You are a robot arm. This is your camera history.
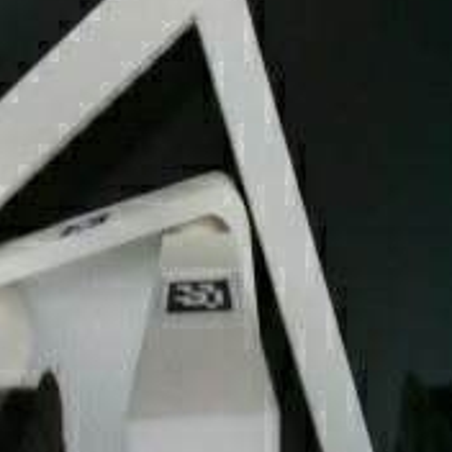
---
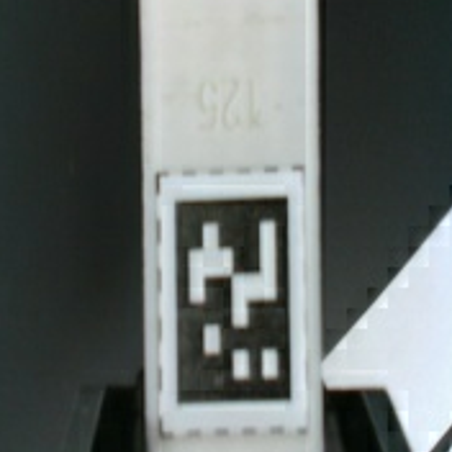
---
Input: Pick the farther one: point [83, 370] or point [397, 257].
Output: point [397, 257]
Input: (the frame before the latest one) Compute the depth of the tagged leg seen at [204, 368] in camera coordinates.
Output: Somewhere near 9.3 cm.
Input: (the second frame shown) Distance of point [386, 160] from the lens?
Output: Its depth is about 17.1 cm.
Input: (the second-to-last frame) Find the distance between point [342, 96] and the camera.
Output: Roughly 20.5 cm from the viewpoint.
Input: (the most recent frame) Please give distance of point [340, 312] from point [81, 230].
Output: Around 10.6 cm.
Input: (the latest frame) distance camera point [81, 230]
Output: The camera is 14.4 cm from point [81, 230].
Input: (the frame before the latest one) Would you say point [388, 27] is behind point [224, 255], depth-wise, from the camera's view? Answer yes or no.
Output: yes
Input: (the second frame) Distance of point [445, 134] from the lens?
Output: 17.6 cm.
